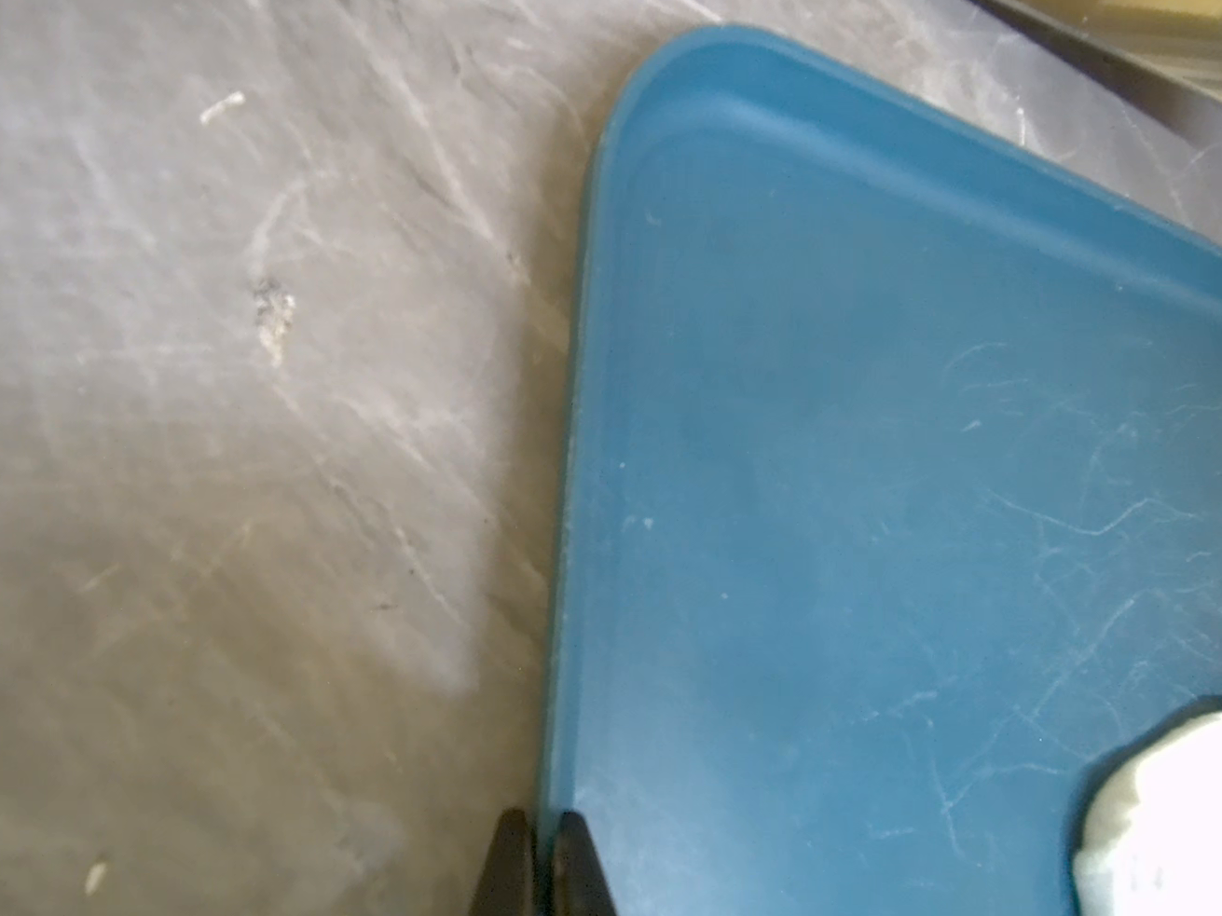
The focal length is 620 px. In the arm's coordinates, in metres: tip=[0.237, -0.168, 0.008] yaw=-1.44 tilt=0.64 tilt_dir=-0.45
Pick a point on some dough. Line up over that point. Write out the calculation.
Dough: at (1180, 865)
Going straight down, the gripper lands at: (523, 835)
Offset right in the image ≈ 0.153 m
Offset up in the image ≈ -0.026 m
Image right, in the arm's axes = (cos(yaw), sin(yaw)) = (cos(-1.44), sin(-1.44)) = (0.130, -0.991)
Image up, in the arm's axes = (-sin(yaw), cos(yaw)) = (0.991, 0.130)
Move = offset right × image right + offset up × image up = 0.153 × (0.130, -0.991) + (-0.026) × (0.991, 0.130) = (-0.006, -0.155) m
Target = tip + move = (0.237, -0.168) + (-0.006, -0.155) = (0.231, -0.323) m
Distance to move = √((-0.006)² + (-0.155)²) = 0.155 m
Already lined up (within 0.02 m)? 0.155 ≥ 0.02, so no
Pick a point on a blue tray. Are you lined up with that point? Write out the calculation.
Blue tray: at (975, 445)
Going straight down, the gripper lands at: (523, 835)
Offset right in the image ≈ 0.104 m
Offset up in the image ≈ 0.062 m
Image right, in the arm's axes = (cos(yaw), sin(yaw)) = (cos(-1.44), sin(-1.44)) = (0.130, -0.991)
Image up, in the arm's axes = (-sin(yaw), cos(yaw)) = (0.991, 0.130)
Move = offset right × image right + offset up × image up = 0.104 × (0.130, -0.991) + 0.062 × (0.991, 0.130) = (0.075, -0.095) m
Target = tip + move = (0.237, -0.168) + (0.075, -0.095) = (0.312, -0.263) m
Distance to move = √(0.075² + (-0.095)²) = 0.121 m
Lined up (within 0.02 m)? 0.121 ≥ 0.02, so no
